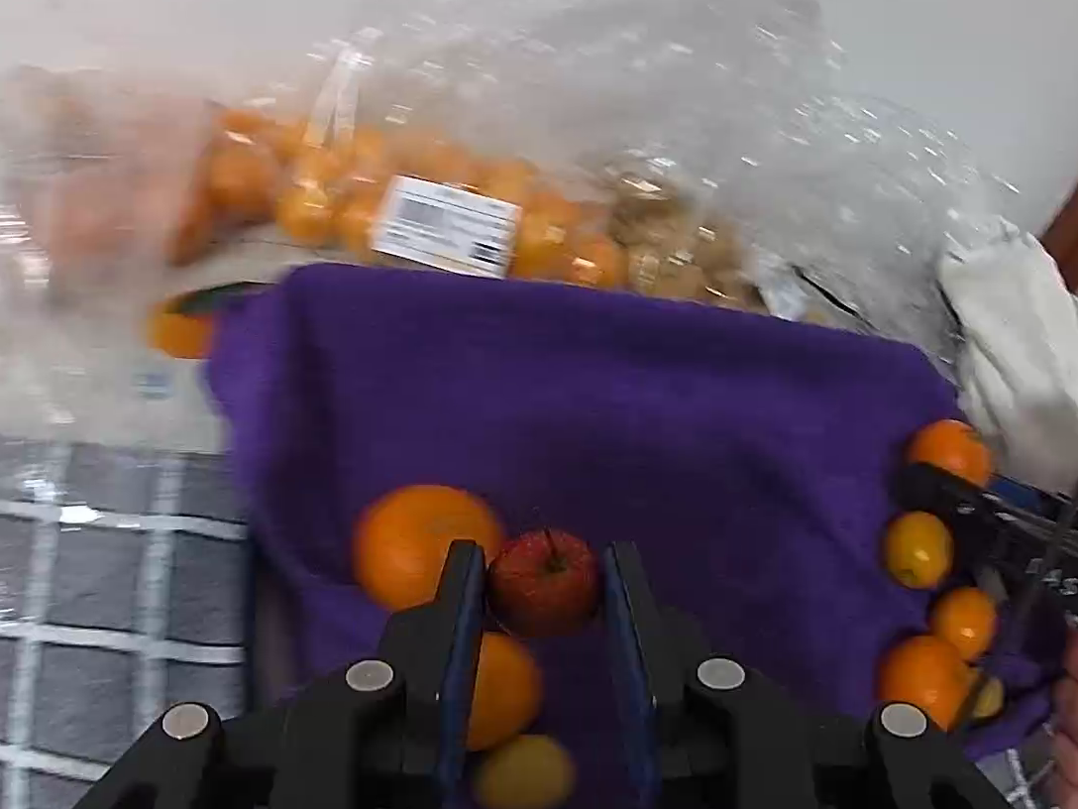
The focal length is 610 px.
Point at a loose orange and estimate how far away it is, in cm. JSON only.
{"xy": [413, 540], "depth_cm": 15.6}
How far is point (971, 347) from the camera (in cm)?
34.6
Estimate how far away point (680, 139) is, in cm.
30.8
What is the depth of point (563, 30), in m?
0.263
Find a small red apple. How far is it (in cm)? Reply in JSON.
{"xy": [542, 581], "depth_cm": 10.9}
